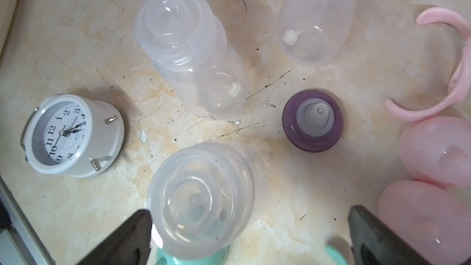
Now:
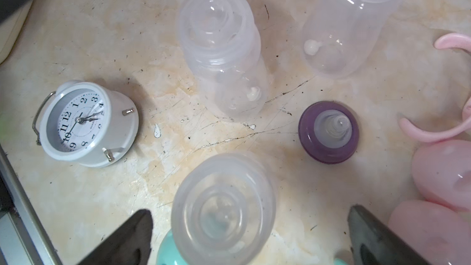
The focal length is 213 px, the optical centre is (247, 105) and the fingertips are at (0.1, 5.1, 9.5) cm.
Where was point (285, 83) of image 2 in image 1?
[267, 76]
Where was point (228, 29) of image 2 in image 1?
[186, 28]
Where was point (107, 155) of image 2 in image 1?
[94, 165]
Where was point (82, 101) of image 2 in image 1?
[65, 114]
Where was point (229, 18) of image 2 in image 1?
[186, 17]
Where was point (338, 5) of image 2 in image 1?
out of view
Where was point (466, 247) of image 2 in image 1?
[453, 223]
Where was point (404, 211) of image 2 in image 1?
[392, 193]
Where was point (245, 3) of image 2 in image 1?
[202, 0]
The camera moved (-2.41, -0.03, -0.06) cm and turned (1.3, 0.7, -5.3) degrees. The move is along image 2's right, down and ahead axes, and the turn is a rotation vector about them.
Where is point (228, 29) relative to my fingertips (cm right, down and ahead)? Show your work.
In image 1: (186, 28)
Lens distortion: small
Without the rotation = (186, 28) rotated by (-1.3, -0.7, 5.3) degrees = (191, 28)
Shift in x = 191 − 228 = -37 px
Pixels from centre = 191 − 247 = -56 px
Depth = (focal length × move right − pixels from centre × move ahead) / shift = (213 × (-2.41) − (-56) × (-0.06)) / (-37) = (-513.33 − 3.36) / (-37) = -516.69 / (-37) = 14.0 cm
Right of the camera ≈ -1.2 cm
Down from the camera ≈ -4.7 cm
From the fingertips = (right, down, depth) − fingertips = (-1.2, -4.7, 14.0) − (0.1, 5.1, 9.5) = (-1.3, -9.8, 4.5) cm
Between the fingers? no
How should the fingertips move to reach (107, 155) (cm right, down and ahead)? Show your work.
In image 1: (94, 165)
Lens distortion: small
Without the rotation = (94, 165) rotated by (-1.3, -0.7, 5.3) degrees = (84, 156)
Shift in x = 84 − 107 = -23 px
Pixels from centre = 84 − 247 = -163 px
Depth = (focal length × move right − pixels from centre × move ahead) / shift = (213 × (-2.41) − (-163) × (-0.06)) / (-23) = (-513.33 − 9.78) / (-23) = -523.11 / (-23) = 22.7 cm
Right of the camera ≈ -15.0 cm
Down from the camera ≈ 5.0 cm
From the fingertips = (right, down, depth) − fingertips = (-15.0, 5.0, 22.7) − (0.1, 5.1, 9.5) = (-15.1, -0.1, 13.2) cm
Between the fingers? no
